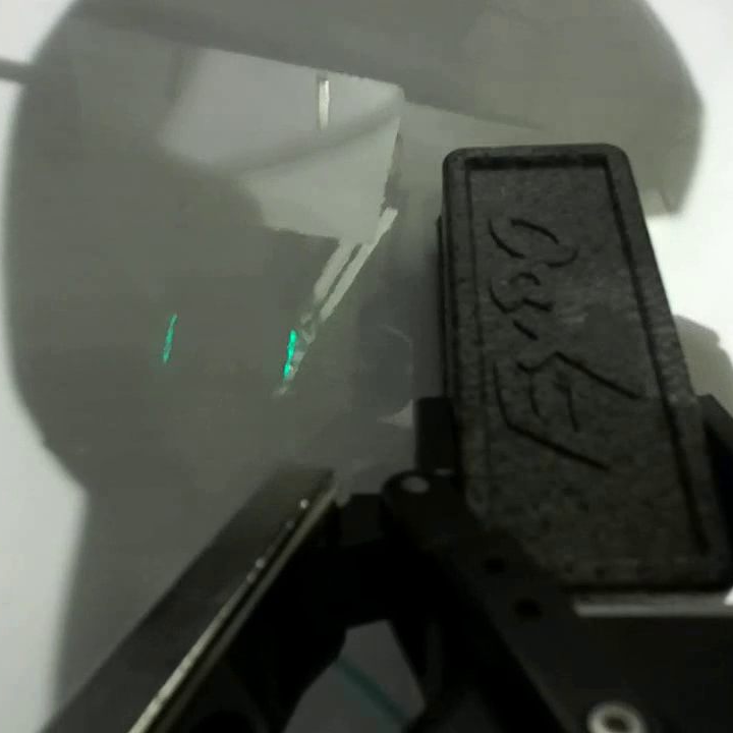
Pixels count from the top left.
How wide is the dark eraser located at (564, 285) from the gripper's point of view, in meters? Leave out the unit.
0.049

